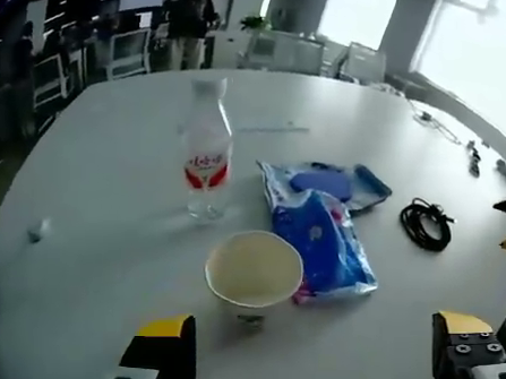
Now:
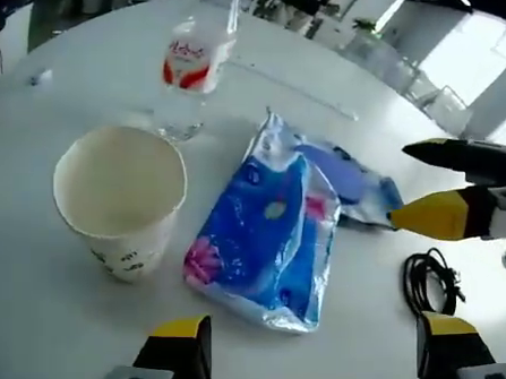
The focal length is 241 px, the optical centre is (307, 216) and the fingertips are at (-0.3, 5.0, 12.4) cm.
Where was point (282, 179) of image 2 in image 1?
[307, 210]
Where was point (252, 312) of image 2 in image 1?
[348, 292]
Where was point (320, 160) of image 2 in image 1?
[312, 180]
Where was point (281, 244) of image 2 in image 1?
[335, 249]
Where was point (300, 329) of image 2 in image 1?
[372, 288]
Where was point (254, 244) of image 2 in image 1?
[319, 258]
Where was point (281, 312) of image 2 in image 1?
[359, 285]
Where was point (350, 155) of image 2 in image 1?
[325, 164]
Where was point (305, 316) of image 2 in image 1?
[367, 281]
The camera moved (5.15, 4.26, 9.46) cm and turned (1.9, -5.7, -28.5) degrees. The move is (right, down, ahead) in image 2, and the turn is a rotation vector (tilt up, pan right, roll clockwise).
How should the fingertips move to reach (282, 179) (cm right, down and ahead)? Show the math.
In image 1: (307, 210)
Lens distortion: small
Without the rotation = (307, 210) rotated by (-1.9, 5.7, 28.5) degrees = (331, 224)
Disparity in x = 331 - 282 = 49 px
Pixels from centre = 331 - 307 = 24 px
Depth = (focal length * move right - pixels from centre * move ahead) / disparity = (241 * 5.15 - 24 * 9.46) / 49 = (1241.15 - 227.04) / 49 = 1014.11 / 49 = 20.7 cm
Right of the camera ≈ -2.2 cm
Down from the camera ≈ -3.3 cm
From the fingertips = (right, down, depth) - fingertips = (-2.2, -3.3, 20.7) - (-0.3, 5.0, 12.4) = (-1.9, -8.3, 8.3) cm
If I closed now, would that point be between the fingertips? no
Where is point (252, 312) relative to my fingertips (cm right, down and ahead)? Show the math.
In image 1: (348, 292)
Lens distortion: small
Without the rotation = (348, 292) rotated by (-1.9, 5.7, 28.5) degrees = (328, 318)
Disparity in x = 328 - 252 = 76 px
Pixels from centre = 328 - 307 = 21 px
Depth = (focal length * move right - pixels from centre * move ahead) / disparity = (241 * 5.15 - 21 * 9.46) / 76 = (1241.15 - 198.66) / 76 = 1042.49 / 76 = 13.7 cm
Right of the camera ≈ -3.4 cm
Down from the camera ≈ 5.9 cm
From the fingertips = (right, down, depth) - fingertips = (-3.4, 5.9, 13.7) - (-0.3, 5.0, 12.4) = (-3.1, 0.9, 1.3) cm
If I closed now, would that point be between the fingertips? maybe
